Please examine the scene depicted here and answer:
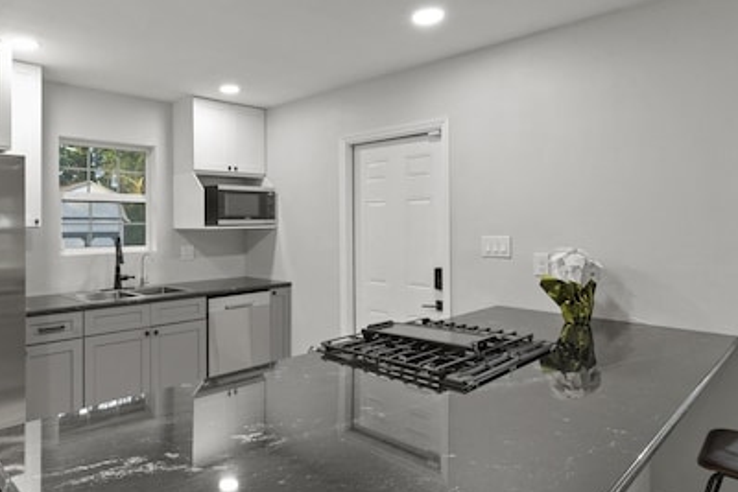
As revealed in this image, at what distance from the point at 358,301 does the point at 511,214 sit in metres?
1.37

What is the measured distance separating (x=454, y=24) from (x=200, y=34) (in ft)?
4.43

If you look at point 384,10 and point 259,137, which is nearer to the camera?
point 384,10

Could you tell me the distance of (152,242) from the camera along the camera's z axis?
4051mm

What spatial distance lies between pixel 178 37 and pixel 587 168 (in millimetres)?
2266

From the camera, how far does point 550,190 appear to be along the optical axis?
299 centimetres

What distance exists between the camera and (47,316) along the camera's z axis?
9.29 ft

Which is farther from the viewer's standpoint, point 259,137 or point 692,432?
point 259,137

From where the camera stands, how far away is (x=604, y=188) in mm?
2825

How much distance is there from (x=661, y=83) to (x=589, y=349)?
133cm

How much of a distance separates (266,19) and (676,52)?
191 cm

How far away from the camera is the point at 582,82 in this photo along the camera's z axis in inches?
113

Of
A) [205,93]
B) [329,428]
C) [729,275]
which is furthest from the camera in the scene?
[205,93]

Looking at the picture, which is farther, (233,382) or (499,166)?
(499,166)

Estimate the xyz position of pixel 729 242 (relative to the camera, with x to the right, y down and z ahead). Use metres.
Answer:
(1.50, -0.03, 2.52)

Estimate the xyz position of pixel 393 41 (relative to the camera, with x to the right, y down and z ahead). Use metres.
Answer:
(0.12, -1.17, 2.98)

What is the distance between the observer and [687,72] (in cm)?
259

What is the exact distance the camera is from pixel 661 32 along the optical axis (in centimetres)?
264

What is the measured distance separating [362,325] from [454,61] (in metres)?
1.92

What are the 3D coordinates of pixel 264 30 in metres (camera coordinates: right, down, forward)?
(-0.57, -1.16, 2.69)

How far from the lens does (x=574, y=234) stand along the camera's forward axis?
292 cm

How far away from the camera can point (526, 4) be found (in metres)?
2.58

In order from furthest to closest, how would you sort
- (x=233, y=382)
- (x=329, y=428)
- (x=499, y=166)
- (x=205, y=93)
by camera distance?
1. (x=205, y=93)
2. (x=499, y=166)
3. (x=233, y=382)
4. (x=329, y=428)
